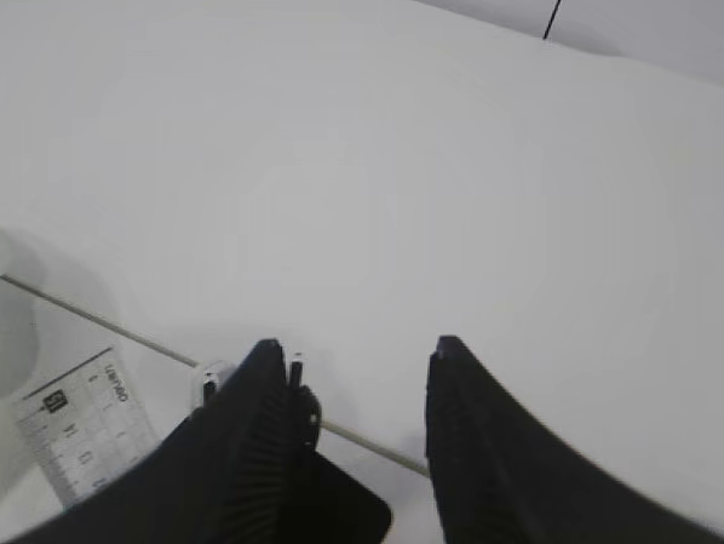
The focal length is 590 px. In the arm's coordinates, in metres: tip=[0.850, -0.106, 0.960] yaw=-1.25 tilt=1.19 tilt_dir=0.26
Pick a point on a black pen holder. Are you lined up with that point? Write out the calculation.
Black pen holder: at (335, 509)
Where the gripper would land if lowered vertically: (301, 520)
Error right in the image ≈ 0.010 m
Error up in the image ≈ 0.003 m
Image right, in the arm's axes = (cos(yaw), sin(yaw)) = (cos(-1.25), sin(-1.25)) = (0.315, -0.949)
Image up, in the arm's axes = (-sin(yaw), cos(yaw)) = (0.949, 0.315)
Move = error right · image right + error up · image up = 0.010 · (0.315, -0.949) + 0.003 · (0.949, 0.315) = (0.006, -0.009) m
Goal = tip + move = (0.850, -0.106) + (0.006, -0.009) = (0.856, -0.115) m
Distance to move = √(0.006² + (-0.009)²) = 0.011 m
Lined up (within 0.02 m)? 0.011 < 0.02, so yes
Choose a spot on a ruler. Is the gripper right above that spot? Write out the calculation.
Ruler: at (86, 436)
Where the gripper would land if lowered vertically: (301, 520)
Error right in the image ≈ -0.064 m
Error up in the image ≈ 0.010 m
Image right, in the arm's axes = (cos(yaw), sin(yaw)) = (cos(-1.25), sin(-1.25)) = (0.315, -0.949)
Image up, in the arm's axes = (-sin(yaw), cos(yaw)) = (0.949, 0.315)
Move = error right · image right + error up · image up = -0.064 · (0.315, -0.949) + 0.010 · (0.949, 0.315) = (-0.011, 0.064) m
Goal = tip + move = (0.850, -0.106) + (-0.011, 0.064) = (0.839, -0.042) m
Distance to move = √((-0.011)² + 0.064²) = 0.065 m
Lined up (within 0.02 m)? 0.065 ≥ 0.02, so no
